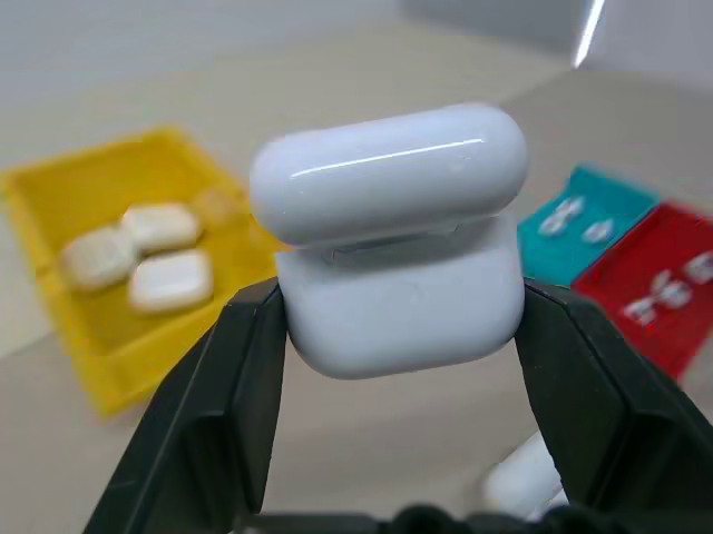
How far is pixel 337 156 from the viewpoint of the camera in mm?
73

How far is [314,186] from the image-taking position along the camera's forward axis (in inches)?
2.84

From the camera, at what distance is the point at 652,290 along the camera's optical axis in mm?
283

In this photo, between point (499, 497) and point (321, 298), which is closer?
point (321, 298)

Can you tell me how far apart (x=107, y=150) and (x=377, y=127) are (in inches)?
11.89

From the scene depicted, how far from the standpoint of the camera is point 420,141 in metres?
0.072

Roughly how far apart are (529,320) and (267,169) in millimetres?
60

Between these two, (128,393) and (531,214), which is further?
(531,214)

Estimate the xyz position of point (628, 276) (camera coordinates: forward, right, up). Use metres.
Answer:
(0.296, 0.184, -0.005)

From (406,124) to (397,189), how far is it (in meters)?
0.012

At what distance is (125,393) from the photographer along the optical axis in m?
0.203

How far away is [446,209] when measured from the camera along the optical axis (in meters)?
0.075

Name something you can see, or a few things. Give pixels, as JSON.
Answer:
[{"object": "white case", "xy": [396, 238]}]

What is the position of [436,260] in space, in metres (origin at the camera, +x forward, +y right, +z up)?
(0.085, 0.015, 0.002)

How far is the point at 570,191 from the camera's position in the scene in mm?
361

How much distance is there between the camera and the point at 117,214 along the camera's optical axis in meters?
0.329

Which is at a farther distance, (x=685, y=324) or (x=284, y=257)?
(x=685, y=324)
